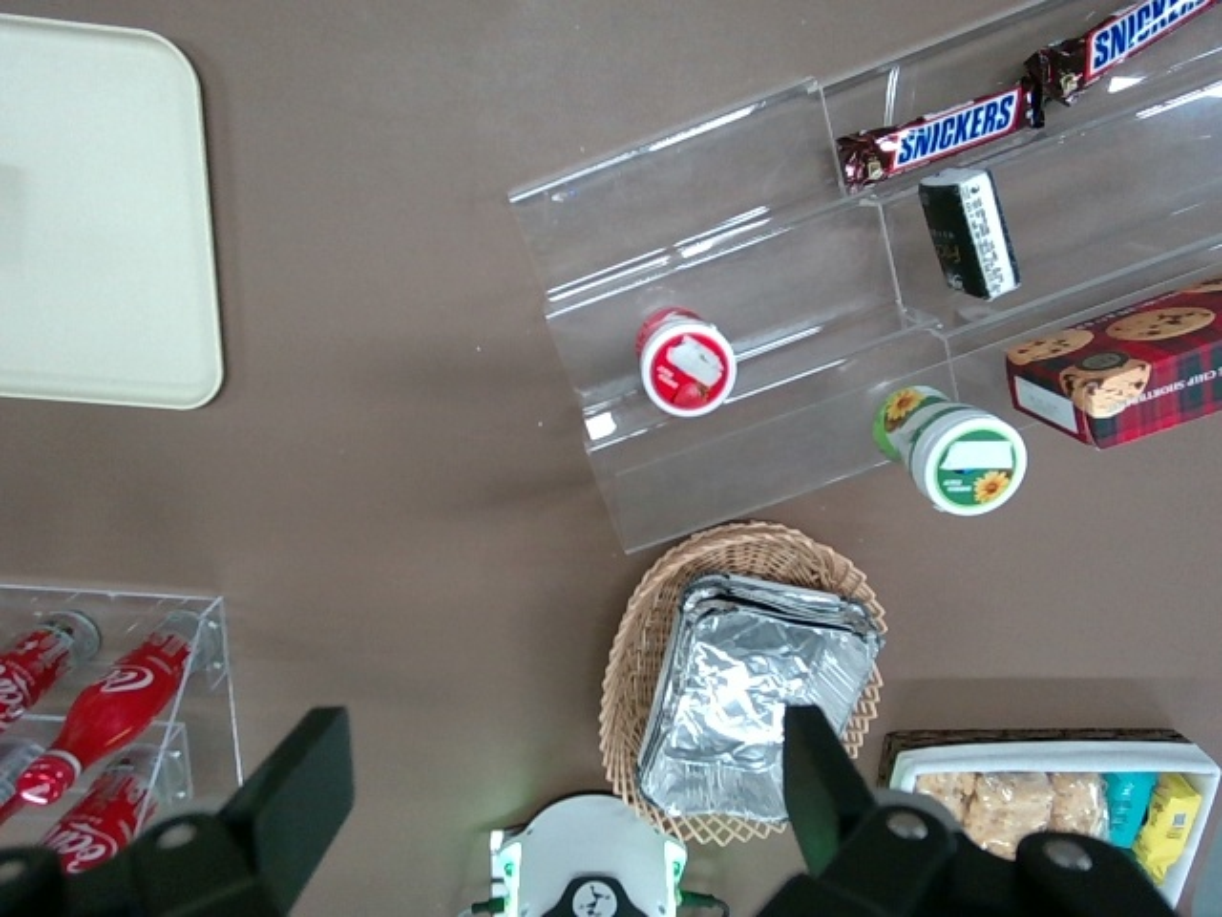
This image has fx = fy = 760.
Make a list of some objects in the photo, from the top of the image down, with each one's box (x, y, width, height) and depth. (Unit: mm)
clear plastic organizer: [510, 0, 712, 550]; 573 mm
chocolate bar: [836, 82, 203, 109]; 473 mm
small black box: [918, 168, 102, 132]; 419 mm
white plastic jar: [636, 308, 101, 110]; 414 mm
white plastic jar: [874, 386, 153, 130]; 376 mm
round wicker basket: [600, 522, 286, 324]; 618 mm
silver foil package: [638, 575, 246, 246]; 566 mm

